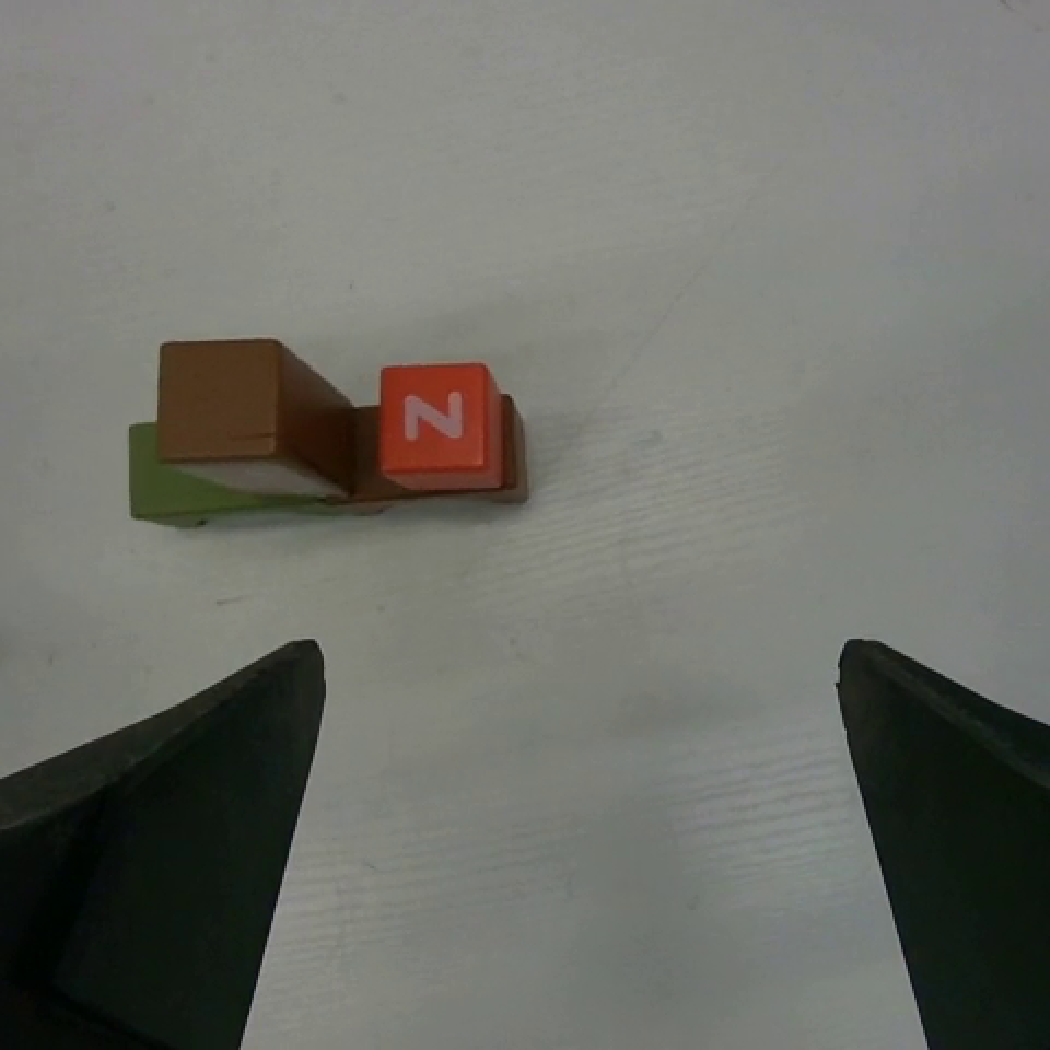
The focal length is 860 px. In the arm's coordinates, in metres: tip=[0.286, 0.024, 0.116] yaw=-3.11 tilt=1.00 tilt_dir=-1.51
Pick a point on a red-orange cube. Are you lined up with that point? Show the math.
Red-orange cube: at (438, 410)
Going straight down, the gripper lands at: (612, 644)
Error right in the picture ~ -0.043 m
Error up in the picture ~ 0.060 m
Picture right, in the arm's axes = (cos(yaw), sin(yaw)) = (cos(-3.11), sin(-3.11)) = (-1.000, -0.032)
Picture up, in the arm's axes = (-sin(yaw), cos(yaw)) = (0.032, -1.000)
Move = error right * picture right + error up * picture up = -0.043 * (-1.000, -0.032) + 0.060 * (0.032, -1.000) = (0.045, -0.059) m
Goal = tip + move = (0.286, 0.024) + (0.045, -0.059) = (0.331, -0.035) m
Distance to move = sqrt(0.045**2 + (-0.059)**2) = 0.074 m
Lined up (within 0.02 m)? 0.074 >= 0.02, so no
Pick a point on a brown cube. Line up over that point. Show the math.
Brown cube: at (254, 421)
Going straight down, the gripper lands at: (612, 644)
Error right in the picture ~ -0.079 m
Error up in the picture ~ 0.051 m
Picture right, in the arm's axes = (cos(yaw), sin(yaw)) = (cos(-3.11), sin(-3.11)) = (-1.000, -0.032)
Picture up, in the arm's axes = (-sin(yaw), cos(yaw)) = (0.032, -1.000)
Move = error right * picture right + error up * picture up = -0.079 * (-1.000, -0.032) + 0.051 * (0.032, -1.000) = (0.081, -0.048) m
Goal = tip + move = (0.286, 0.024) + (0.081, -0.048) = (0.367, -0.024) m
Distance to move = sqrt(0.081**2 + (-0.048)**2) = 0.094 m
Lined up before moving (within 0.02 m)? 0.094 >= 0.02, so no
